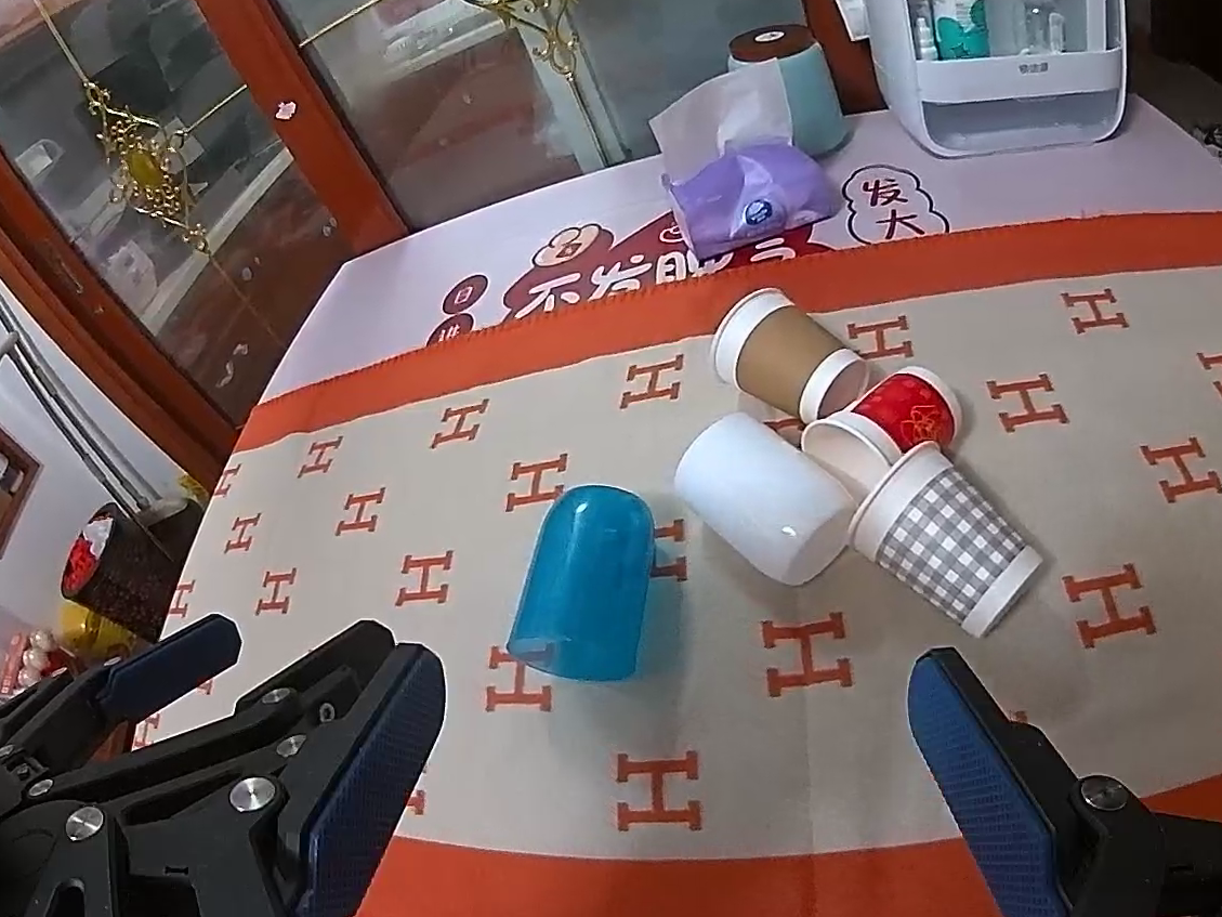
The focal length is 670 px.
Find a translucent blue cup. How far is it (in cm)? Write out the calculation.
Location: (583, 599)
Edges: (569, 678), (599, 485)
Size in the image = sqrt((599 - 569)^2 + (678 - 485)^2) = 195 px
Real size ≈ 11.5 cm
Distance from the camera = focal length * real size / size in the image = 670 * 11.5 / 195 = 39.5 cm
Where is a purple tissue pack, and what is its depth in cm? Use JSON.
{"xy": [752, 193], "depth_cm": 55.9}
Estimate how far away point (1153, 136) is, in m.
0.54
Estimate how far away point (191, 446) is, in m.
1.22
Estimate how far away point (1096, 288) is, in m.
0.44
